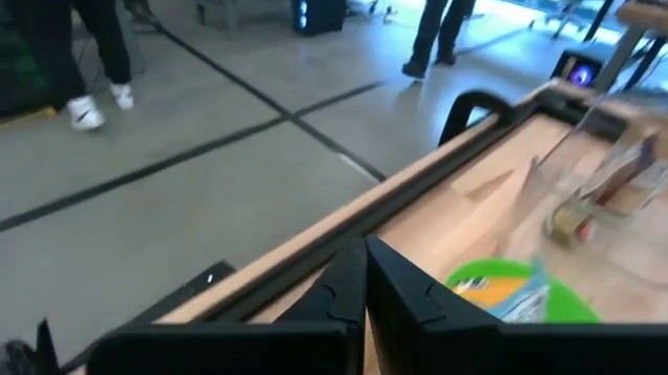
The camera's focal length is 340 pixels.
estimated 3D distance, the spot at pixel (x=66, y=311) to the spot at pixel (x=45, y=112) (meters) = 1.54
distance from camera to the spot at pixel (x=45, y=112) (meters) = 2.11
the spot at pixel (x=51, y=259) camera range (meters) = 1.34
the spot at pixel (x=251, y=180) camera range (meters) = 1.76
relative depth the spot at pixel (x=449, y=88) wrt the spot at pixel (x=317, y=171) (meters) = 0.91
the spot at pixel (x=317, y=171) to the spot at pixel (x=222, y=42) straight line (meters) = 2.13
